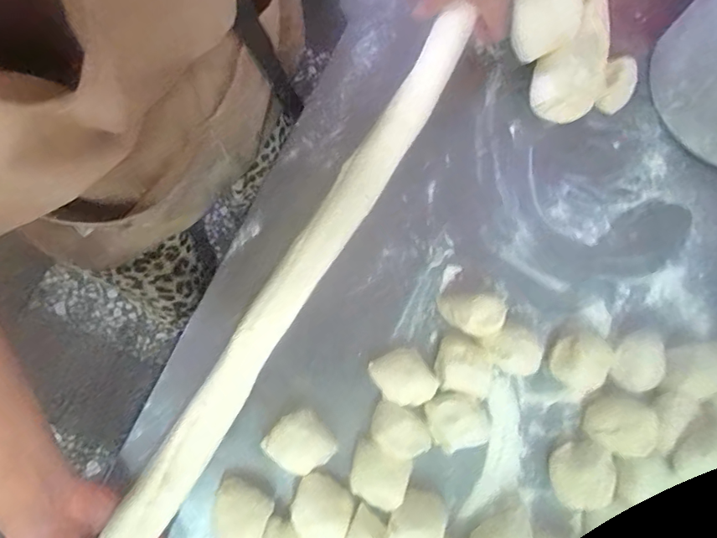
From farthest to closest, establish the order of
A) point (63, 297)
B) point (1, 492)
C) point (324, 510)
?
point (63, 297)
point (324, 510)
point (1, 492)

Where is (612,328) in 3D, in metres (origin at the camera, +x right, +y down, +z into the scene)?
(0.243, 0.056, 0.456)

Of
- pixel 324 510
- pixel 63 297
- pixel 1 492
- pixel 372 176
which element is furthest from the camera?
pixel 63 297

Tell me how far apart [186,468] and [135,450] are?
0.271 ft

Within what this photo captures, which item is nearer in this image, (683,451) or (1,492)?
(1,492)

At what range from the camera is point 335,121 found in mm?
499

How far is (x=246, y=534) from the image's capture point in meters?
0.40

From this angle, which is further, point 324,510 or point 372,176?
point 372,176

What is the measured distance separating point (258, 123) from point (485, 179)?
0.24 m

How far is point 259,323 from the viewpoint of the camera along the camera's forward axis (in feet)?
1.37

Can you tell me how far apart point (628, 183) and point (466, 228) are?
17.8 cm

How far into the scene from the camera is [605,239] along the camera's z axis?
1.593 ft

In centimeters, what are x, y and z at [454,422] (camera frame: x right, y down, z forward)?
(8.4, 13.5, 41.9)

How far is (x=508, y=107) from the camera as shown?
0.51 metres

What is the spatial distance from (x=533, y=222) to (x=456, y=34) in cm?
20.5

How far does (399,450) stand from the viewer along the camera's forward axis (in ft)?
1.33

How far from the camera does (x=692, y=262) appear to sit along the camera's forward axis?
1.577 ft

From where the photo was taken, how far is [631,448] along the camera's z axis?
414mm

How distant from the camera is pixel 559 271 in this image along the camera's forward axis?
47.1 centimetres

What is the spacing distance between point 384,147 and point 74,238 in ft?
1.00

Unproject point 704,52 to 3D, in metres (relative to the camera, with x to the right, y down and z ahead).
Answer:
(0.314, -0.197, 0.433)

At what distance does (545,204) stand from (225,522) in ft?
1.38
